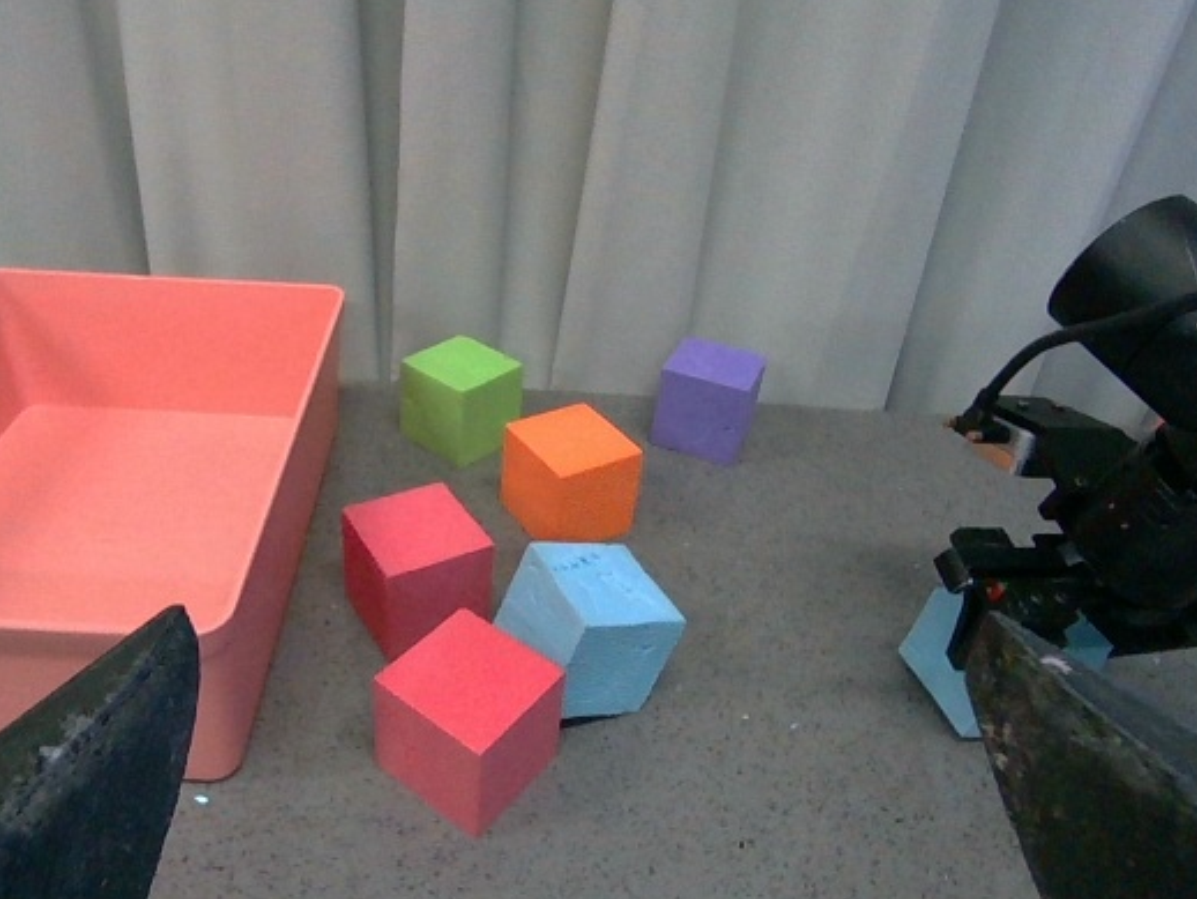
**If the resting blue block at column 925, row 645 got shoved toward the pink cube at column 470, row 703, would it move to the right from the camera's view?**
no

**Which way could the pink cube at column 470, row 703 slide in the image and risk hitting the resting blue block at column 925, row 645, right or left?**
right

